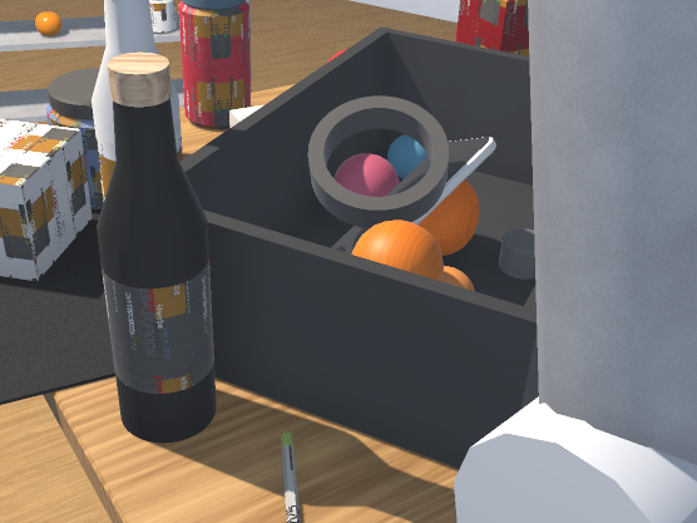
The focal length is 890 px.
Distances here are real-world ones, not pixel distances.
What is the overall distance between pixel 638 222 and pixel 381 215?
0.352 metres

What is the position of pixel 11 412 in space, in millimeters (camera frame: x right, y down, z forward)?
(-711, 318, 1896)

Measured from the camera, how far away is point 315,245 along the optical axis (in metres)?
0.514

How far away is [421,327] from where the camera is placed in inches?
19.54

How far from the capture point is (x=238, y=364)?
1.899ft

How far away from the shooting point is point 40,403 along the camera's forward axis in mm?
1923

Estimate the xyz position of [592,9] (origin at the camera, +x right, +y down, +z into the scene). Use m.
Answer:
(0.065, -0.067, 0.237)

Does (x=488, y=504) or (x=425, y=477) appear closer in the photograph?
(x=488, y=504)

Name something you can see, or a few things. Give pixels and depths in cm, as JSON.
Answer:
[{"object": "jar", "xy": [214, 49], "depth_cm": 86.9}, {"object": "box", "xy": [1, 197], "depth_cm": 64.1}, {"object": "bottle", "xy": [156, 264], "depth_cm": 47.6}]

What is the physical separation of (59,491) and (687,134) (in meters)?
1.684

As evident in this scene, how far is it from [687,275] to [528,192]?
57.5 centimetres

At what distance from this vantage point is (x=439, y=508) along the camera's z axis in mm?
513

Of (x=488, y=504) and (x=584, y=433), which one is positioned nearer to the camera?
(x=584, y=433)

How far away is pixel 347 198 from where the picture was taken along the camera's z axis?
60.1 cm

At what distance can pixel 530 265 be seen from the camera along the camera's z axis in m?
0.697

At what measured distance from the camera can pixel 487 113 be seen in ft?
2.698

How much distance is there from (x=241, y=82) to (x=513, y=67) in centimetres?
27.7

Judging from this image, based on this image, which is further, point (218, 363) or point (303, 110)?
point (303, 110)
